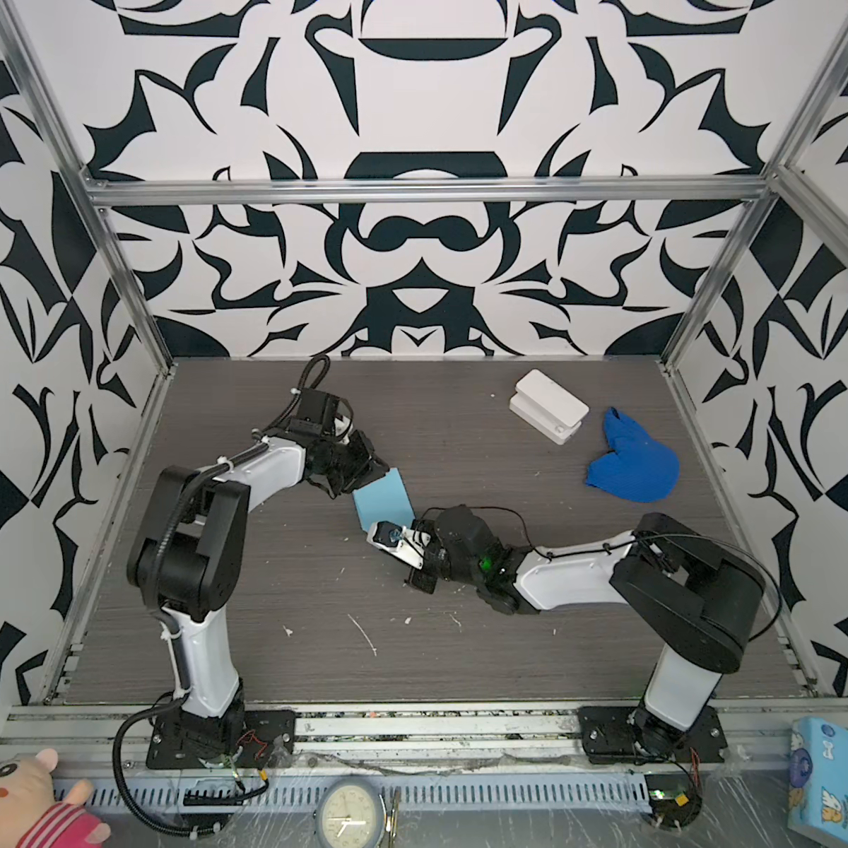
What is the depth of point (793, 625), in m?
0.910
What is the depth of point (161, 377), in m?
1.282
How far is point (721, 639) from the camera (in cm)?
46.3
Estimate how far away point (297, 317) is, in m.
1.204
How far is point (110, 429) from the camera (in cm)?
102.4
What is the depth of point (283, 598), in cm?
89.5
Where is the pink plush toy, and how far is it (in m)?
(20, 802), 0.645 m
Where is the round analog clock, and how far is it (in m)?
(348, 813), 0.663 m
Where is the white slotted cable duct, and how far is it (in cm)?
(216, 793), 74.2 cm
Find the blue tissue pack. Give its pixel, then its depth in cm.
(844, 786), 67.5 cm
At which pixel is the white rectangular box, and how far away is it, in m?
(550, 408), 1.071 m
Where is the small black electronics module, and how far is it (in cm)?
(674, 800), 71.7 cm
